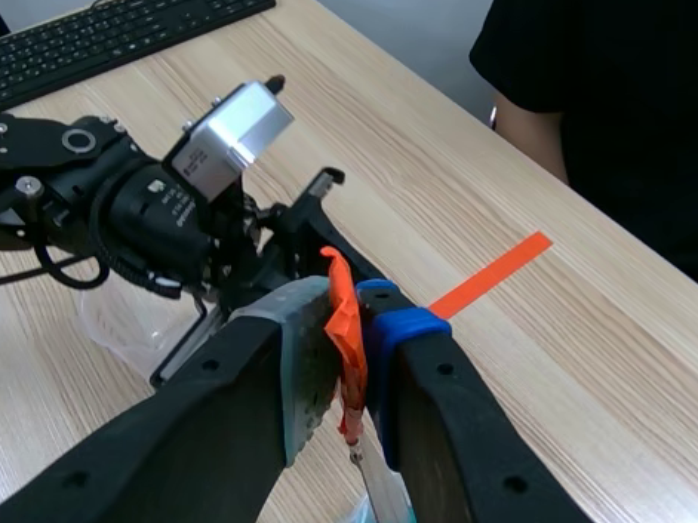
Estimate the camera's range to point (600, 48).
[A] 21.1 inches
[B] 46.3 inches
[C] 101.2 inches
[A]
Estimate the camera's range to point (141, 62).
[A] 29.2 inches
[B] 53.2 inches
[A]
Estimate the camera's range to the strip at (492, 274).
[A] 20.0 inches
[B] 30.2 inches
[A]
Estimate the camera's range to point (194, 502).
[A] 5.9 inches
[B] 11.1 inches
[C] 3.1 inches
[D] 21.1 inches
[C]
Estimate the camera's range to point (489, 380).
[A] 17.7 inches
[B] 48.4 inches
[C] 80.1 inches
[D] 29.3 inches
[A]
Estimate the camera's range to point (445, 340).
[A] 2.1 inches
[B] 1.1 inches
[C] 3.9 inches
[C]
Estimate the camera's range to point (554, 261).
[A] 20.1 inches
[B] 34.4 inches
[A]
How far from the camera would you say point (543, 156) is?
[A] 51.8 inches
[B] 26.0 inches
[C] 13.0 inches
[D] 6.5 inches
[B]
